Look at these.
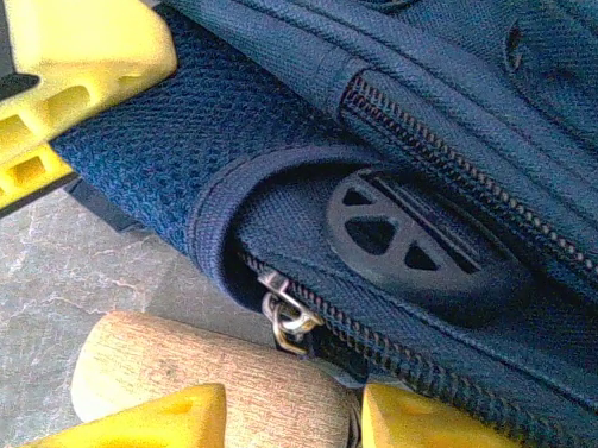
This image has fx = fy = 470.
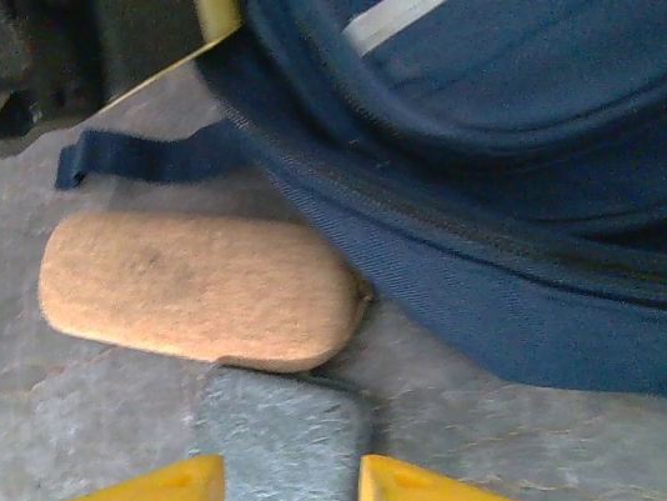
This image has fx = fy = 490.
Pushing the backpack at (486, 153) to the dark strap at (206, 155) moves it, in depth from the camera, farther
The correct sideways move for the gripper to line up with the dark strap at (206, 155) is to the left.
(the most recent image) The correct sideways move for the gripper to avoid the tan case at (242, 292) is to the right.
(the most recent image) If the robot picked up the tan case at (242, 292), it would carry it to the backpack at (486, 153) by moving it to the right in the frame.
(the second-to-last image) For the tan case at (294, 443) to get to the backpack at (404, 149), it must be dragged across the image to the right.
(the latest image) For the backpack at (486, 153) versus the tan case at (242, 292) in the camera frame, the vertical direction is up.
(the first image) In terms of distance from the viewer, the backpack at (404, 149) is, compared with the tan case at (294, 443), closer.
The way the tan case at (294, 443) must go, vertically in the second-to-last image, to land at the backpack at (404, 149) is up.
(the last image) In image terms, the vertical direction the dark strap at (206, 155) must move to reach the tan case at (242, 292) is down.
